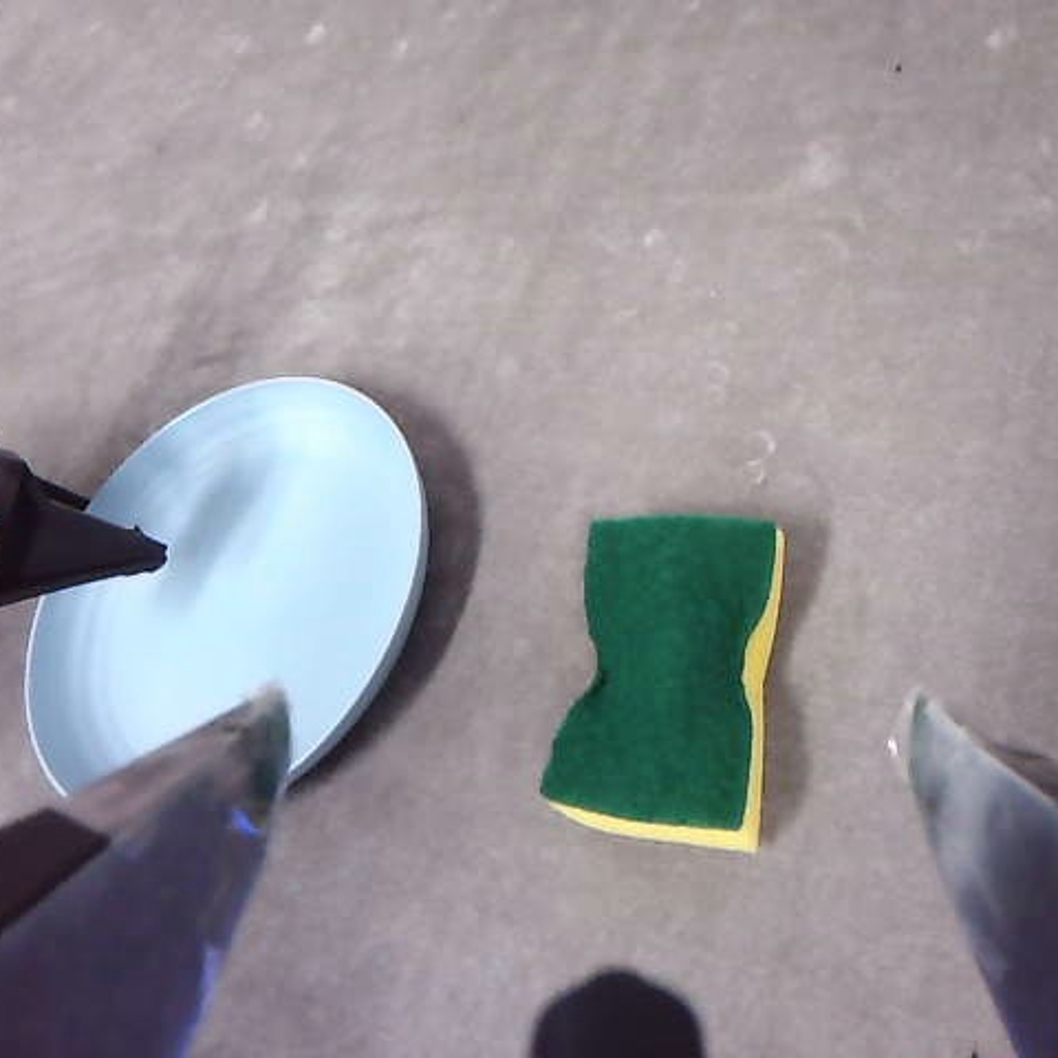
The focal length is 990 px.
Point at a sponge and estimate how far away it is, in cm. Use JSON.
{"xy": [660, 748], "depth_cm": 30.3}
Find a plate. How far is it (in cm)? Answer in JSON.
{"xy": [278, 490], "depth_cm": 45.6}
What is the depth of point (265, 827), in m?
0.12
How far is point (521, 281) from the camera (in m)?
0.46
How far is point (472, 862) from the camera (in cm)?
35.0
